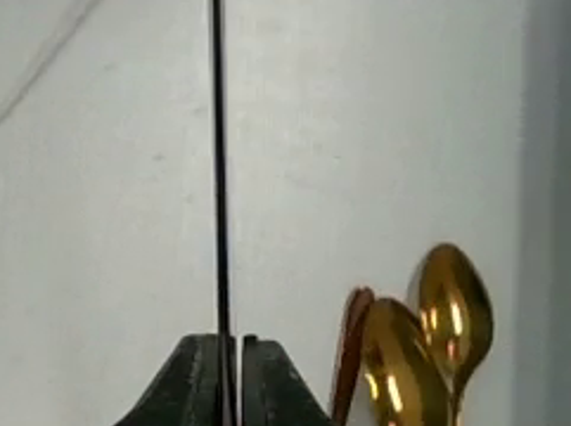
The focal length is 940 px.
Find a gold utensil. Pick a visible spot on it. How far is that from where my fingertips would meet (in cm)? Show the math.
Where the fingertips would meet: pixel (228, 358), depth ≈ 14.9 cm
Gold utensil: pixel (408, 391), depth ≈ 37.7 cm
Forward = object depth - fingertip depth = 37.7 - 14.9 = 22.8 cm
Right of the fingertips ≈ 7.3 cm
Down from the fingertips ≈ 4.5 cm
Total distance = √(forward² + right² + down²) = √(22.8² + 7.3² + 4.5²) = 24.4 cm
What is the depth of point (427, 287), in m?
0.388
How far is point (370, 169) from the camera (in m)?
0.389
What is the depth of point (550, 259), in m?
0.409
